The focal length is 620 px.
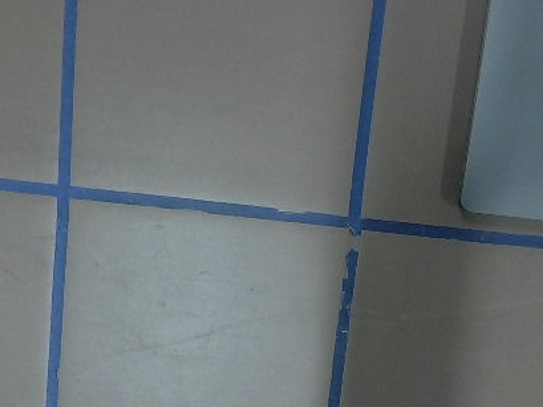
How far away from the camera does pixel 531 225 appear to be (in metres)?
0.493

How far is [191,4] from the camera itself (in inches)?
19.58

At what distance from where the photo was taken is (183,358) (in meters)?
0.520

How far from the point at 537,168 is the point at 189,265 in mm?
290

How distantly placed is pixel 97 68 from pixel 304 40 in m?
0.167

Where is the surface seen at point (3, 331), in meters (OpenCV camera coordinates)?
(-0.230, 0.110, 0.527)

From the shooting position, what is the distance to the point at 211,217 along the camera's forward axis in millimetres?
509

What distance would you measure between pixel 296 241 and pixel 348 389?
134 mm

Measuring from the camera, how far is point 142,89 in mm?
505

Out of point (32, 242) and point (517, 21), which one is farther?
point (32, 242)

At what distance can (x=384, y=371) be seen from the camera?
51.0cm

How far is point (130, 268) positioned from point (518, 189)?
321 mm

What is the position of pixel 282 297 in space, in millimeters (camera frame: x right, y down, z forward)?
(9, 78, 510)

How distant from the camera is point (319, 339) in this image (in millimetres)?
511

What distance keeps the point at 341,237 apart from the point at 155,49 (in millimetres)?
211

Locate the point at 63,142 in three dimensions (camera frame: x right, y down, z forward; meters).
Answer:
(-0.170, -0.049, 0.512)

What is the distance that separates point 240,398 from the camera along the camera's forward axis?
1.703 ft

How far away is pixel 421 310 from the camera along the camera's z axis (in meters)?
0.504

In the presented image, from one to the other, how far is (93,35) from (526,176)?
360 millimetres
